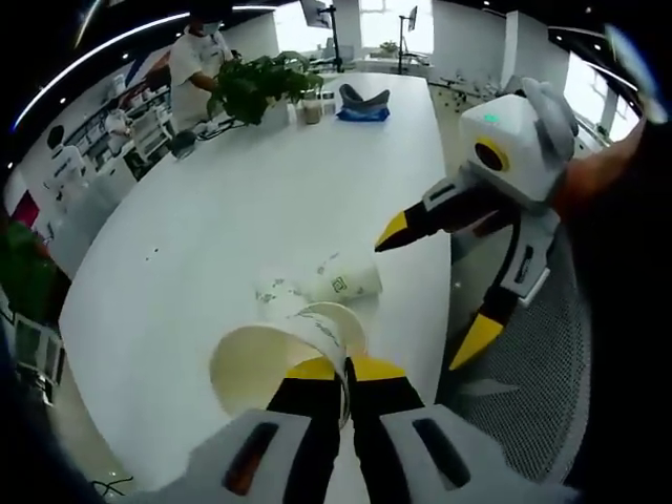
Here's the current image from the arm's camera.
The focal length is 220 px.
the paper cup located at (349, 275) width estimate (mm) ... 60
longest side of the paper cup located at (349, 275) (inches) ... 4
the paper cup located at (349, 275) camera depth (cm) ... 26
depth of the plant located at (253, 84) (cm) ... 48
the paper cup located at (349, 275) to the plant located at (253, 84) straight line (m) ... 0.62
